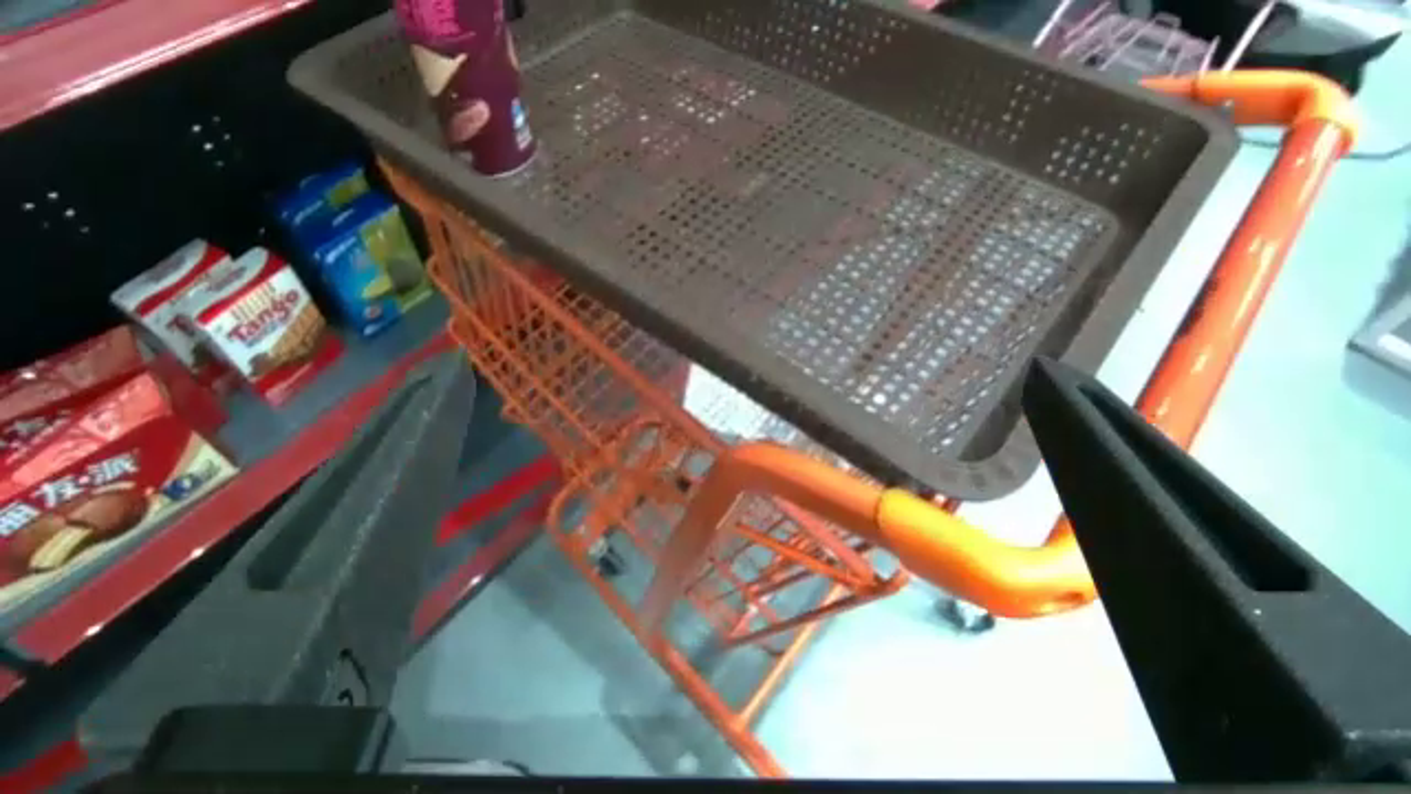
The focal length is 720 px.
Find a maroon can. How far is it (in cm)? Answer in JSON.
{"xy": [488, 109], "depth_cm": 50.1}
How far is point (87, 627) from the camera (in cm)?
67.3
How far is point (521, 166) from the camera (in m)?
0.547
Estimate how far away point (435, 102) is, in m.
0.500
